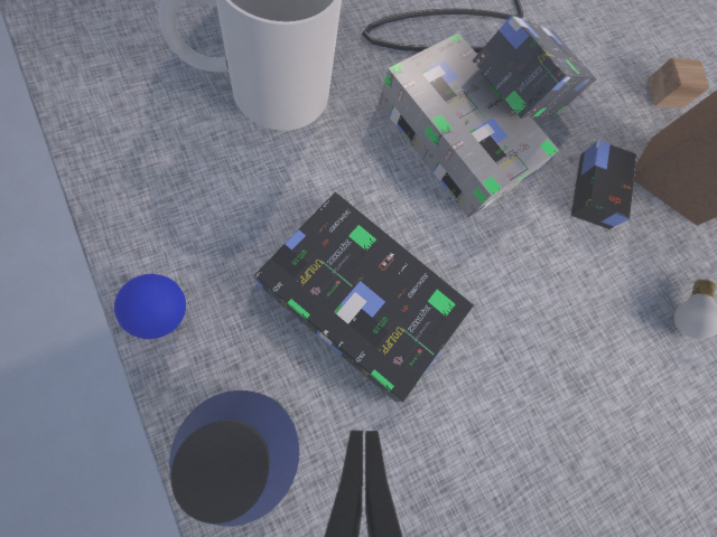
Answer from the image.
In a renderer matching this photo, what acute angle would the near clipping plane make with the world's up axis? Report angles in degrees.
About 71°
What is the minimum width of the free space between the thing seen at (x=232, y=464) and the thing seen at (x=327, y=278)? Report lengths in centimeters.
About 4.8 cm
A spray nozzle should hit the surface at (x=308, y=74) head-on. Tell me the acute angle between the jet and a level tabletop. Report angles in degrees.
About 0°
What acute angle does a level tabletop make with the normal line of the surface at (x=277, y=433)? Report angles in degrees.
About 24°
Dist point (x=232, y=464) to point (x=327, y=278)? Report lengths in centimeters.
About 16.1 cm
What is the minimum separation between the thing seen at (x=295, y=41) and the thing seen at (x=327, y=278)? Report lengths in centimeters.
About 6.8 cm
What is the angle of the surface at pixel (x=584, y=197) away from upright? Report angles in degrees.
About 1°
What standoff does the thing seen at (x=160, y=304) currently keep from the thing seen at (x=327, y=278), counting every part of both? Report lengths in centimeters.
About 4.4 cm
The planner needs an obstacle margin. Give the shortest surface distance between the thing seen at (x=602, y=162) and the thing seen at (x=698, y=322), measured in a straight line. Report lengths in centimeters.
About 7.1 cm
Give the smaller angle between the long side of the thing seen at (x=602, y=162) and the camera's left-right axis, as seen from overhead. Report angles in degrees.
About 73°
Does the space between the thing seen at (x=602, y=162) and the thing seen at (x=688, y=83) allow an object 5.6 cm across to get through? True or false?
True
